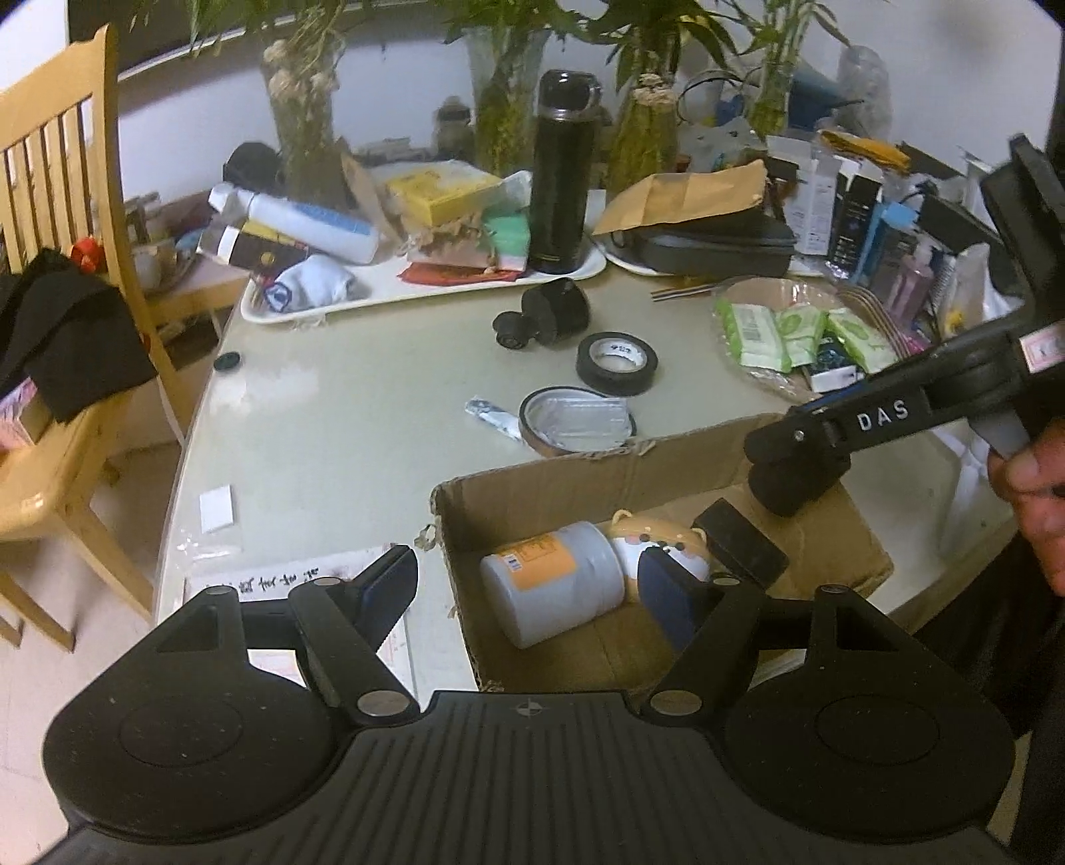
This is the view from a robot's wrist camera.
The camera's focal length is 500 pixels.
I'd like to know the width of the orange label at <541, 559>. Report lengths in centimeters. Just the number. 3.2
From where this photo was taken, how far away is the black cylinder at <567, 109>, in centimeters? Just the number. 41.5
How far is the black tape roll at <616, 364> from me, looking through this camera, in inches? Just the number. 17.8
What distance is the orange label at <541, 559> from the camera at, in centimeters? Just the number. 24.3
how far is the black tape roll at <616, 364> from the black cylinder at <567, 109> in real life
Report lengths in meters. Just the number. 0.269
